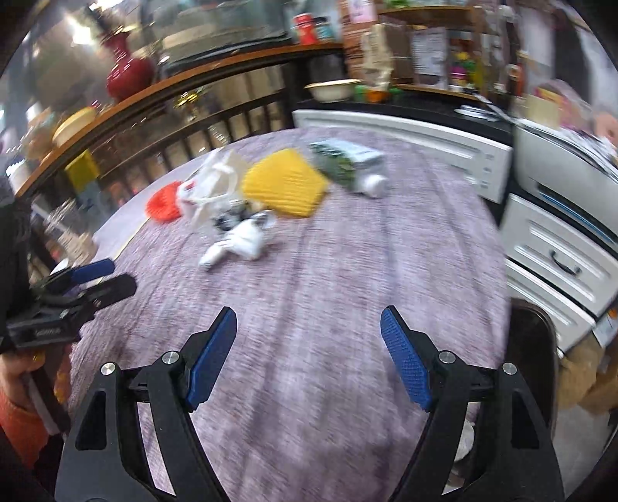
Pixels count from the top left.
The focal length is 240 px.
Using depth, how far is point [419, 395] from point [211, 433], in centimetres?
About 13.9 cm, straight-line.
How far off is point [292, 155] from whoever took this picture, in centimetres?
About 29.0 cm.
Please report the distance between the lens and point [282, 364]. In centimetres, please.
15.1 cm or so.
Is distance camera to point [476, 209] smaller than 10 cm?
No.
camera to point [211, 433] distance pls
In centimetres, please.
The camera is 11.6 cm from point [211, 433].
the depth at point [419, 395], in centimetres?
Around 6.5 cm.
